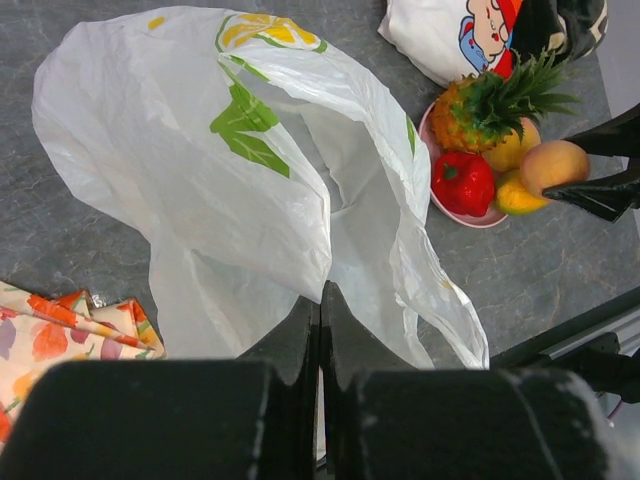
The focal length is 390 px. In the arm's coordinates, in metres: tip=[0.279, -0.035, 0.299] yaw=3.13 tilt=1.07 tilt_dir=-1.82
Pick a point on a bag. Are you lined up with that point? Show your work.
Bag: at (270, 170)
Where the gripper would land if lowered straight down: (215, 296)
Error right in the picture ≈ -0.022 m, ignoring height (the point only appears right of the landing spot because of the viewpoint)
Error up in the picture ≈ 0.043 m
Picture right, in the arm's axes = (cos(yaw), sin(yaw)) = (cos(3.13), sin(3.13)) = (-1.000, 0.012)
Picture up, in the arm's axes = (-sin(yaw), cos(yaw)) = (-0.012, -1.000)
Move = error right * picture right + error up * picture up = -0.022 * (-1.000, 0.012) + 0.043 * (-0.012, -1.000) = (0.021, -0.043) m
Goal = tip + move = (0.279, -0.035) + (0.021, -0.043) = (0.300, -0.078) m
Distance to move = sqrt(0.021^2 + (-0.043)^2) = 0.048 m
Lined up (within 0.02 m)? 0.048 >= 0.02, so no
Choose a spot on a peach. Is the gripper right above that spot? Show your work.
Peach: at (558, 162)
Where the gripper would land if lowered straight down: (215, 296)
Error right in the picture ≈ 0.362 m
Error up in the picture ≈ 0.151 m
Picture right, in the arm's axes = (cos(yaw), sin(yaw)) = (cos(3.13), sin(3.13)) = (-1.000, 0.012)
Picture up, in the arm's axes = (-sin(yaw), cos(yaw)) = (-0.012, -1.000)
Move = error right * picture right + error up * picture up = 0.362 * (-1.000, 0.012) + 0.151 * (-0.012, -1.000) = (-0.364, -0.147) m
Goal = tip + move = (0.279, -0.035) + (-0.364, -0.147) = (-0.085, -0.182) m
Distance to move = sqrt((-0.364)^2 + (-0.147)^2) = 0.393 m
Lined up (within 0.02 m)? 0.393 >= 0.02, so no
